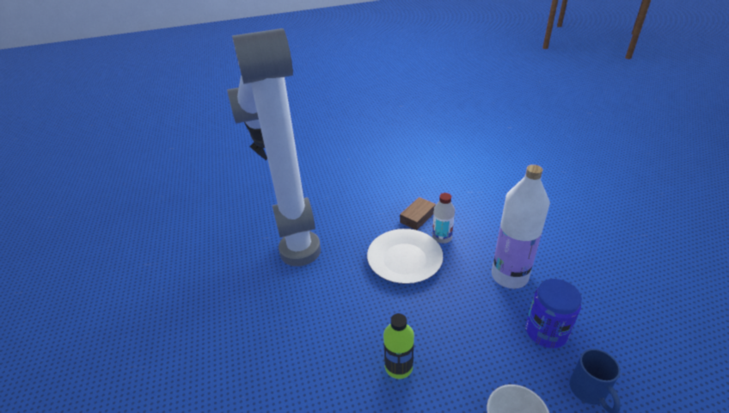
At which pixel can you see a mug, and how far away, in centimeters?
(592, 385), 77.5 centimeters

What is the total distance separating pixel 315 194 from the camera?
135.9cm

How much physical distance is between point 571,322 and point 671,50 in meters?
1.95

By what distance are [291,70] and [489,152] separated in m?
0.91

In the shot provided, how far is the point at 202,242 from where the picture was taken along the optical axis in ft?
3.98

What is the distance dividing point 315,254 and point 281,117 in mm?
409

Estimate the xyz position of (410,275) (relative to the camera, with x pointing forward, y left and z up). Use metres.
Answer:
(1.066, -0.113, -0.170)

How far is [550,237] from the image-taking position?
1.15 metres

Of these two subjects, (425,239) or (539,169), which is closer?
(539,169)

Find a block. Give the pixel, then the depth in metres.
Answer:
(417,213), 1.210 metres

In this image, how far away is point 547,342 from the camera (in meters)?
0.89

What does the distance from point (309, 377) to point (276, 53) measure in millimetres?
624

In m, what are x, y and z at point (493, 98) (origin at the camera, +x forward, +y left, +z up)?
(1.812, -0.536, 0.450)

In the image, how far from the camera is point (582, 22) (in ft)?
8.23

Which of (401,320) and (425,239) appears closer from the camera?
(401,320)

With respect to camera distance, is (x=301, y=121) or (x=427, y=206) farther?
(x=301, y=121)

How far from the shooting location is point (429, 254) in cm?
111.9

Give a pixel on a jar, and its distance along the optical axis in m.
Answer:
[553, 313], 0.837 m

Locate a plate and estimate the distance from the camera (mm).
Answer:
[405, 255], 1124 mm

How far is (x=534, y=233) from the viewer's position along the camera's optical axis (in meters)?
0.92

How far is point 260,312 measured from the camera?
101.2cm
